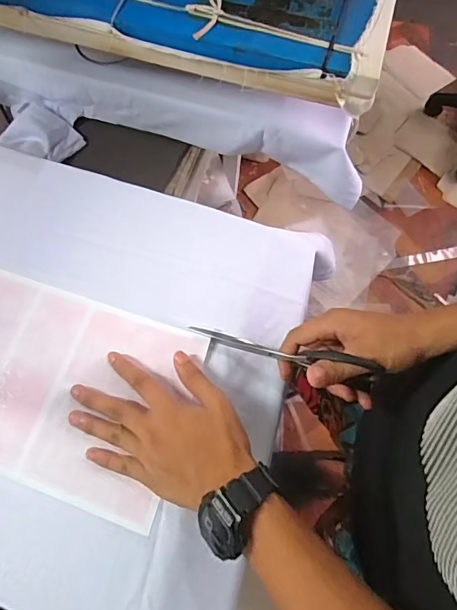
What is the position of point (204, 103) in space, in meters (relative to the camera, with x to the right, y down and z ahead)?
(-0.033, -0.273, 0.547)

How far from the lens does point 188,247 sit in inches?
19.51

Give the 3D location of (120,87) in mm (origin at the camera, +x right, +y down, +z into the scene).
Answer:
(-154, -308, 560)

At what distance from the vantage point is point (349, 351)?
41.5 cm

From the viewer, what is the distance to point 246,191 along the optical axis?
147.4 centimetres

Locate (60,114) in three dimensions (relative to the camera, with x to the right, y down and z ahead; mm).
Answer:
(-265, -299, 623)

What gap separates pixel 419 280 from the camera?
142.8cm

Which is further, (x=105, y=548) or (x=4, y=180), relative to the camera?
(x=4, y=180)

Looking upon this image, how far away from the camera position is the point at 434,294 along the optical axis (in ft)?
4.64

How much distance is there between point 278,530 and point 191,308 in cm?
21.0

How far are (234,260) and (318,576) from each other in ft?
0.93

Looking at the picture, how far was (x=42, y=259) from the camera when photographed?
1.570ft

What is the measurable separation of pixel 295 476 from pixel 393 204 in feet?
3.09

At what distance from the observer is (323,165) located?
590 mm

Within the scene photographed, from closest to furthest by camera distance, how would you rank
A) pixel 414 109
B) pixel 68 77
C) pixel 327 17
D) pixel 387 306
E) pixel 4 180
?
pixel 327 17
pixel 4 180
pixel 68 77
pixel 387 306
pixel 414 109

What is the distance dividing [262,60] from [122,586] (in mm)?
504

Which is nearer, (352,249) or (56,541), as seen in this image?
(56,541)

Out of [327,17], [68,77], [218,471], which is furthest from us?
[68,77]

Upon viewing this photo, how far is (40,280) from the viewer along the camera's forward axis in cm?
47.0

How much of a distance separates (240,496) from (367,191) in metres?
1.35

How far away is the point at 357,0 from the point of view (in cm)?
45.1

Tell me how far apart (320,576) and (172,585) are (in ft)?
0.48
